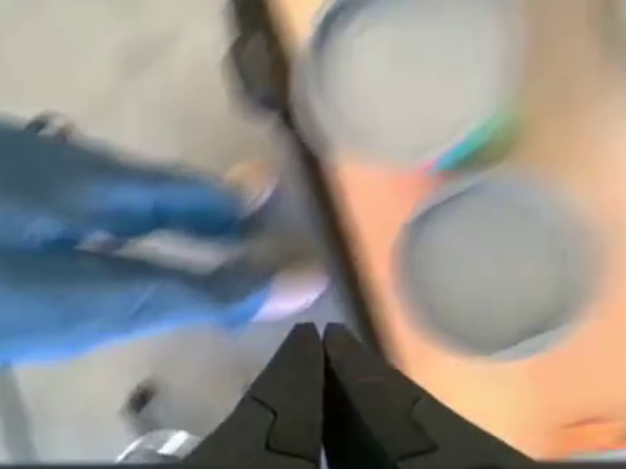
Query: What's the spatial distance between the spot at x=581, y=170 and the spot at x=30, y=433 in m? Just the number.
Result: 2.07
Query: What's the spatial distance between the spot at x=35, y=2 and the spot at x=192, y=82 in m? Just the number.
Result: 0.73
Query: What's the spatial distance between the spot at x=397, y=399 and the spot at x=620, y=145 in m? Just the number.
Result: 0.19
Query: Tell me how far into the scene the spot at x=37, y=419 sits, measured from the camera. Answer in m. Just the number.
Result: 1.80
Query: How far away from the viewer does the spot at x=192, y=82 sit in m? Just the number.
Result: 1.48
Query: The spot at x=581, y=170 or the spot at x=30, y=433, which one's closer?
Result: spot at x=581, y=170
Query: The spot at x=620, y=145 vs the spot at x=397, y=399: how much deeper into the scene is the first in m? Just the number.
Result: 0.14
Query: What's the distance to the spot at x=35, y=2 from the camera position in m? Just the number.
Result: 1.74
